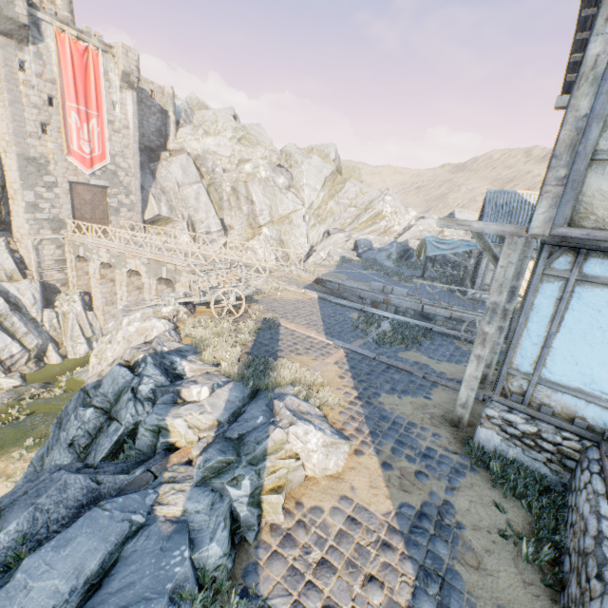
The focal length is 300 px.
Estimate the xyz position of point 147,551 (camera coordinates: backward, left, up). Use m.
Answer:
(-3.30, 1.70, -2.69)

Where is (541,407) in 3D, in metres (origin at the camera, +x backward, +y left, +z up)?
(-5.15, -4.01, -1.75)

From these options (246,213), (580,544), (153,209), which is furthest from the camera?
(246,213)

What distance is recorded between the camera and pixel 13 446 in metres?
12.9

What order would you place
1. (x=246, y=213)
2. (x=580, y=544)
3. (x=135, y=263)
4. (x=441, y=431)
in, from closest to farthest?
1. (x=580, y=544)
2. (x=441, y=431)
3. (x=135, y=263)
4. (x=246, y=213)

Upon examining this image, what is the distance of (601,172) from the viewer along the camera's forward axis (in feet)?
12.8

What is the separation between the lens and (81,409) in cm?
654

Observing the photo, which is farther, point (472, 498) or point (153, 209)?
point (153, 209)

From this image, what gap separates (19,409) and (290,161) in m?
34.5

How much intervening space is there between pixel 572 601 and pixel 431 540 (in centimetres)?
140

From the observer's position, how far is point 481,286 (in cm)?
1822

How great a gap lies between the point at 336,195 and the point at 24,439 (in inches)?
1378

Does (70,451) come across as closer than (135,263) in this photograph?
Yes

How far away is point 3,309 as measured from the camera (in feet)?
63.6

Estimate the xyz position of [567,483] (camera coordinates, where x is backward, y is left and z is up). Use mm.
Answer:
(-4898, -4248, -2885)

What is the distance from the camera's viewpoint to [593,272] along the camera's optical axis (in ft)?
14.8

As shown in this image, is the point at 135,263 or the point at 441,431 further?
the point at 135,263

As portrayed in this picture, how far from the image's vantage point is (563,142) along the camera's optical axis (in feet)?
13.4

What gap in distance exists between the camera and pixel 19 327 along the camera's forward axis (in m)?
19.9

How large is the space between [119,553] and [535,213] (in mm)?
6793

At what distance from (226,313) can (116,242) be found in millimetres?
14917

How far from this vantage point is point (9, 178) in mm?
20859

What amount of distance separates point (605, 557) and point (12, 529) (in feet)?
20.5
